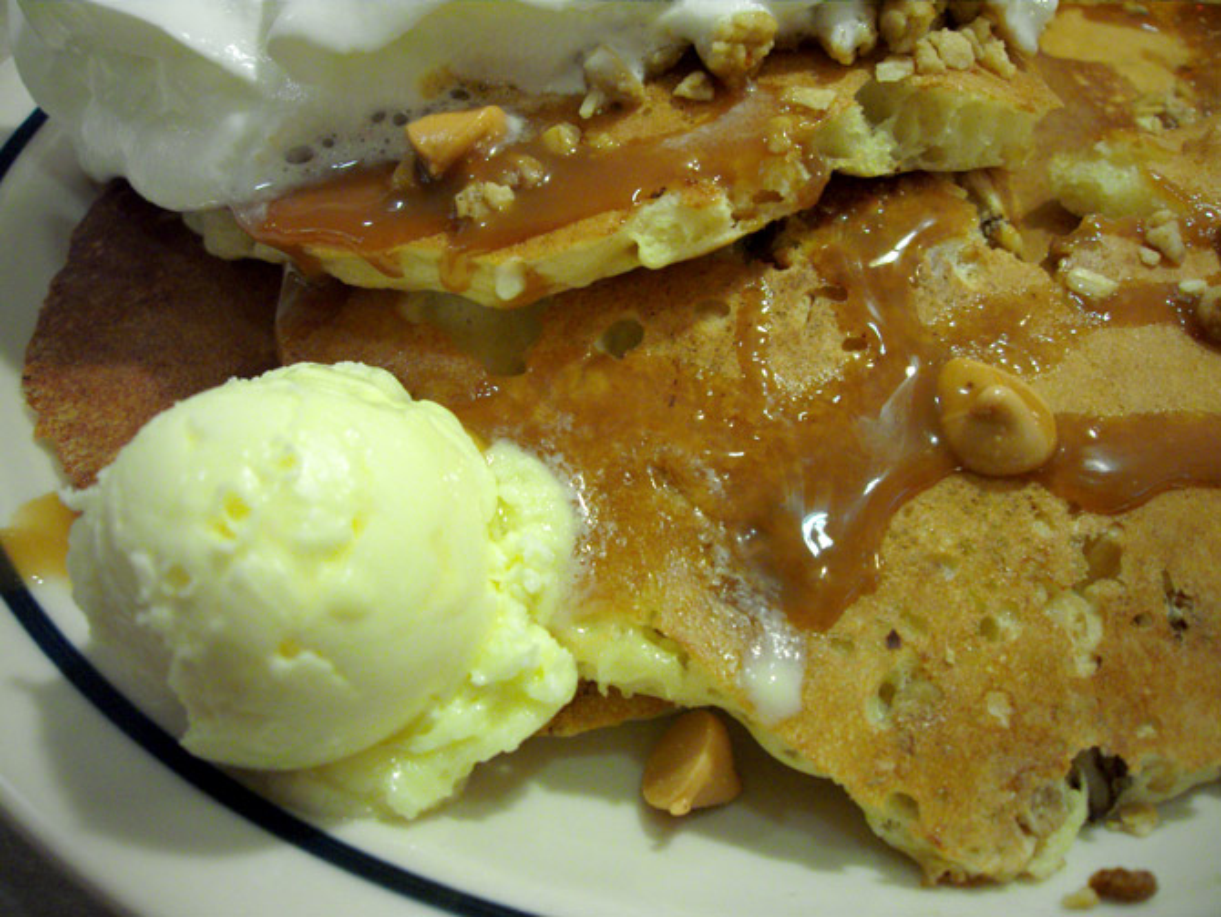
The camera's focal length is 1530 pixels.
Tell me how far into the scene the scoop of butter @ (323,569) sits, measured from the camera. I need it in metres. 0.130
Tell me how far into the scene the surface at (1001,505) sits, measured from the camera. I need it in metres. 0.146
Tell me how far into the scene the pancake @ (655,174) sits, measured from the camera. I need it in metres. 0.148
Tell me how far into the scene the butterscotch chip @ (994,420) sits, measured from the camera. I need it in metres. 0.144
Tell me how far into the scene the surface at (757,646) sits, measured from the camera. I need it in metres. 0.143
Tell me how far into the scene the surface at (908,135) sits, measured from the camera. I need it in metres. 0.158
